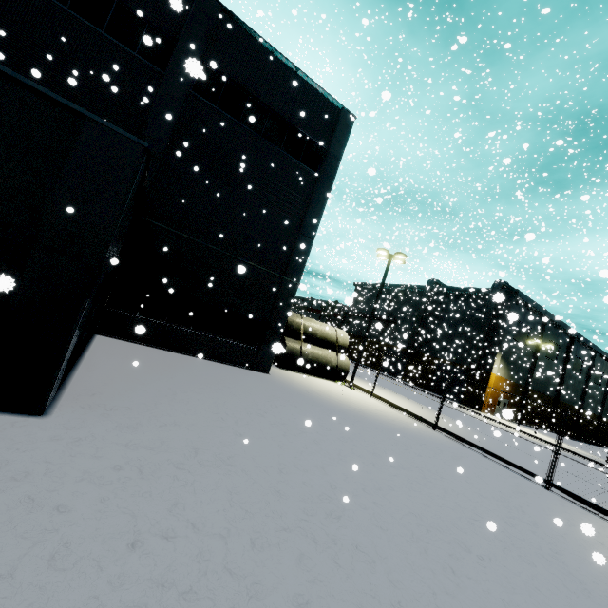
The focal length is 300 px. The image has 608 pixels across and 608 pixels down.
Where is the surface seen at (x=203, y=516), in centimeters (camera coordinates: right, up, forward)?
(-134, -284, 407)

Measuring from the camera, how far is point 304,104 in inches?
623

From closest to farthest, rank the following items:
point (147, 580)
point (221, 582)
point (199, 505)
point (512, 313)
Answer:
point (512, 313) → point (147, 580) → point (221, 582) → point (199, 505)

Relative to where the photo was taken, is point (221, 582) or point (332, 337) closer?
point (221, 582)

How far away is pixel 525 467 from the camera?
13.4 meters

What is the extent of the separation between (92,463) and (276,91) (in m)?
16.8

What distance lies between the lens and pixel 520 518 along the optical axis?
7781 mm

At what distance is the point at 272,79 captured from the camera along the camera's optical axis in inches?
586

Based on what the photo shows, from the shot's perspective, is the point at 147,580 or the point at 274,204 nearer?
the point at 147,580

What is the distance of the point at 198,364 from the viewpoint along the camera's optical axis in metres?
12.9

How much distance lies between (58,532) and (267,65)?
59.4ft

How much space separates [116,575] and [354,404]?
45.3 ft

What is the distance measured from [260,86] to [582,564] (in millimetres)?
19614

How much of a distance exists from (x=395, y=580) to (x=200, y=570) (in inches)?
103

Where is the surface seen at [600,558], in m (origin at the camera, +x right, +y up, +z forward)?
(2.85, -2.44, 2.92)

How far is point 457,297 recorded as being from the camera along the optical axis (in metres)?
44.8

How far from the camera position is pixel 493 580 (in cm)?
479

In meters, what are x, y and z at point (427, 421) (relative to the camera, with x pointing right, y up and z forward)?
(7.12, -6.79, 17.59)

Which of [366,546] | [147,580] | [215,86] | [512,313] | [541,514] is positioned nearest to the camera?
[512,313]

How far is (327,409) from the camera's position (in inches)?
491

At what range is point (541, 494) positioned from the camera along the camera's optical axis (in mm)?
10609

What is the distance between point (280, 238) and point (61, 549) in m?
14.2

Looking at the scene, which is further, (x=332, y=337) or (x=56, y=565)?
(x=332, y=337)
